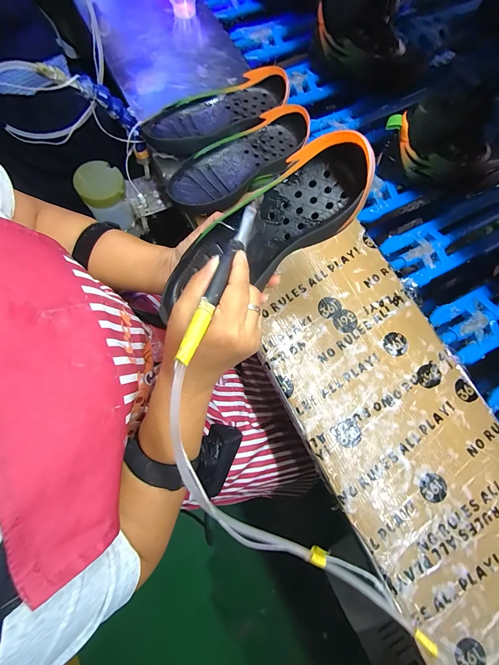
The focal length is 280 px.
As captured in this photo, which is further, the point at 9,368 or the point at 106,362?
the point at 106,362

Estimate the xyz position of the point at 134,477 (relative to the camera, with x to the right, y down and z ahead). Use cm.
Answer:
(-10.1, 12.8, 25.2)

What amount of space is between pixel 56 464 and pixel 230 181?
16.85 inches

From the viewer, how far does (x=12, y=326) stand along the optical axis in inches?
7.24

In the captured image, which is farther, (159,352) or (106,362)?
(159,352)

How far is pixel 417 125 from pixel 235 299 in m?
0.441

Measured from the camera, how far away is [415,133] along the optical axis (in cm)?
43.4

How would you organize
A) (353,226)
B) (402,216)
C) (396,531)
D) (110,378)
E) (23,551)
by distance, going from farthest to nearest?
(402,216)
(353,226)
(396,531)
(110,378)
(23,551)

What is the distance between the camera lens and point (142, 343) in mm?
311

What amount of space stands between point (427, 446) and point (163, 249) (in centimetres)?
41.8

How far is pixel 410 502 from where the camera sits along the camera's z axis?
349mm

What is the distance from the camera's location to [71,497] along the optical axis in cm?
18.2

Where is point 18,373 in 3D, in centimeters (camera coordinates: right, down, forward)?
(-14.5, 2.6, 17.9)

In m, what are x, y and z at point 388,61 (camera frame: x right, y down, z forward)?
(0.264, -0.515, 0.540)

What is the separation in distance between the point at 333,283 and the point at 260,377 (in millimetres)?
227

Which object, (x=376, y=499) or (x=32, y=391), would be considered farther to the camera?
(x=376, y=499)

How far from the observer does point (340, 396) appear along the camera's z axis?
1.248 feet

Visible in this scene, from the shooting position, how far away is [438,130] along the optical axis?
1.390ft

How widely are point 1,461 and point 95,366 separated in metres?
0.079

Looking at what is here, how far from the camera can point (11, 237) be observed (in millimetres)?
207

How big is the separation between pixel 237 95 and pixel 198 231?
33.0 centimetres

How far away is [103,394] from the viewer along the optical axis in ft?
0.712

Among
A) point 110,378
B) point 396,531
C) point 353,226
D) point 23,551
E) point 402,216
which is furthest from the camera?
point 402,216
